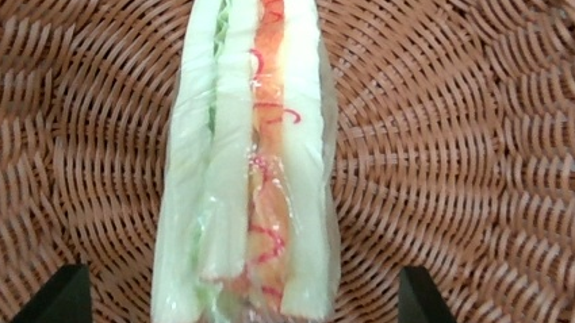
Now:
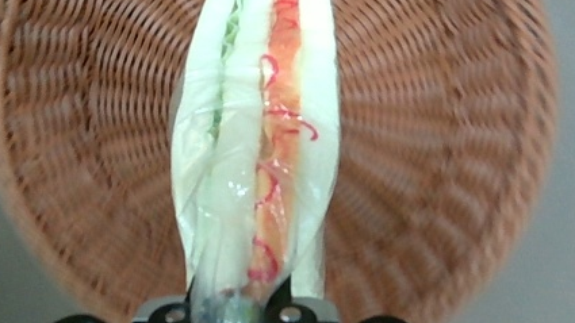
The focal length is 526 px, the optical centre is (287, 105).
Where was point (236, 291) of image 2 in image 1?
moved
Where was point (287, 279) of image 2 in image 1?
moved
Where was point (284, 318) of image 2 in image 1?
on the gripper
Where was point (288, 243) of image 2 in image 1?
moved
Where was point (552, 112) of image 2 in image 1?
out of view
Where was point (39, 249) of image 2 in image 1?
out of view
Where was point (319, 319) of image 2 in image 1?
on the gripper
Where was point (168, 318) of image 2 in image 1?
on the gripper
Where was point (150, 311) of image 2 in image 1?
on the gripper
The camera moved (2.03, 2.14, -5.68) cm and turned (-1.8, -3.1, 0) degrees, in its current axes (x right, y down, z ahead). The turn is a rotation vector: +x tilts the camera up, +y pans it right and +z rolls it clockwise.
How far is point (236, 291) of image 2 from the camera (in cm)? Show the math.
Match in image 1: it moved, so can't triangulate
Depth by eye ≈ 12.9 cm
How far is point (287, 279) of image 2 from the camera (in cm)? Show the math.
Match in image 1: it moved, so can't triangulate
Depth by eye ≈ 13.3 cm
